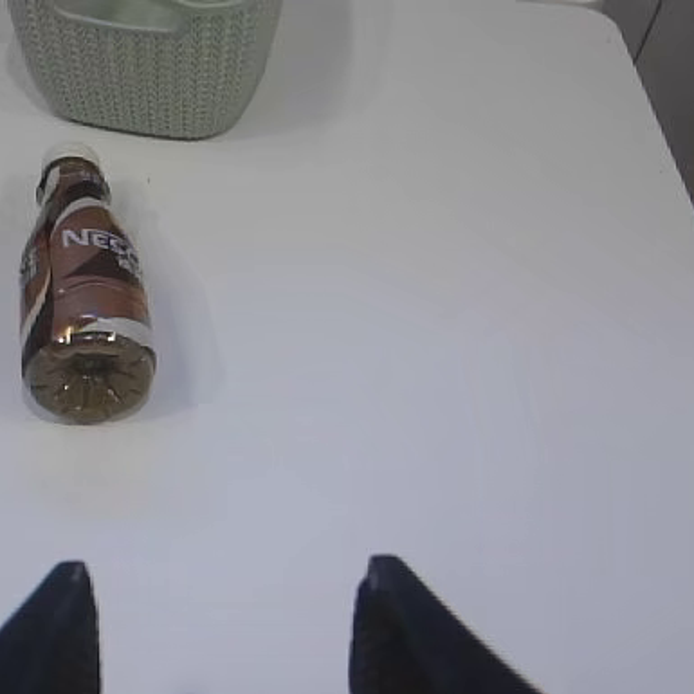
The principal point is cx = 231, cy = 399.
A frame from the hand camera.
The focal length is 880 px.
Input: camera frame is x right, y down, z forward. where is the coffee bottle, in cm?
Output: -5.9, -1.9, 36.8
